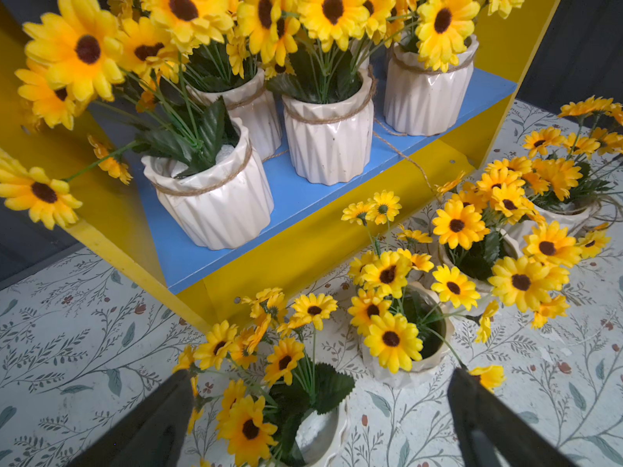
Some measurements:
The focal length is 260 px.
(1) Depth of the surface at (138, 400) from the viewer?
Solution: 12.4 inches
(2) Estimate how far from the lens the surface at (136, 301) is.
Solution: 15.5 inches
(3) Can you tell how far the surface at (199, 426) is from the camera?
Solution: 11.5 inches
(4) Where along the depth axis is the surface at (512, 236), counting from the camera?
Solution: 13.7 inches
(5) depth from camera for the surface at (62, 155)
Solution: 6.9 inches
